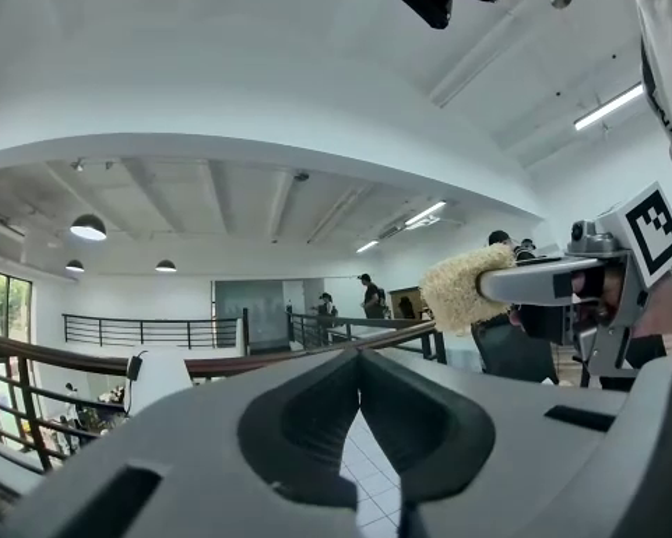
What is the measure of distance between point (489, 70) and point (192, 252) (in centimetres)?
645.0

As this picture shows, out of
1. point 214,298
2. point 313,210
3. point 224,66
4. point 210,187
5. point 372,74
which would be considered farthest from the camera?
point 214,298

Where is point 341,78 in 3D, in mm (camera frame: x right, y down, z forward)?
(14, -1564, 1344)

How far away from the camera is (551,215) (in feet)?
8.285

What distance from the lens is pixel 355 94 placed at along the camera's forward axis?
1.370 meters

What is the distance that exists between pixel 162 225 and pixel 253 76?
14.565 feet

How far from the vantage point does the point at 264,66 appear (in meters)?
1.083

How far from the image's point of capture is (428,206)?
4096 mm

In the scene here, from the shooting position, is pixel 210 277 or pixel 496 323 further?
pixel 210 277

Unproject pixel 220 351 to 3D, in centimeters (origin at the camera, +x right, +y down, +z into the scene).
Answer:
(-268.2, 193.4, 452.2)

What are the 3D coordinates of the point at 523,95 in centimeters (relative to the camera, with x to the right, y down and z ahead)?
(240.9, -221.5, 156.9)

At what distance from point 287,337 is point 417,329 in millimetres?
4694

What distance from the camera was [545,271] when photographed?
0.111m

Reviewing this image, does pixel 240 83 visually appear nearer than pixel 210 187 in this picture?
Yes

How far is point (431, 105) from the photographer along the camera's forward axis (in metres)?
1.793

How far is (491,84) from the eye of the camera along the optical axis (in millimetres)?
1547

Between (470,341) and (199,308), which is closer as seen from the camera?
(470,341)

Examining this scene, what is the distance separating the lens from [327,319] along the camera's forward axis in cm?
307.0

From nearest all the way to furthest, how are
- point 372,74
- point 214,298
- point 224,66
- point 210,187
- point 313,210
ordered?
point 224,66 < point 372,74 < point 210,187 < point 313,210 < point 214,298

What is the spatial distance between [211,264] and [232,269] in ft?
1.724

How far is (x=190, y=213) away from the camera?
12.685 feet

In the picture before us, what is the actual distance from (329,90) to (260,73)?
0.518 meters

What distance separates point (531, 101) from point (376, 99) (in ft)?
7.939
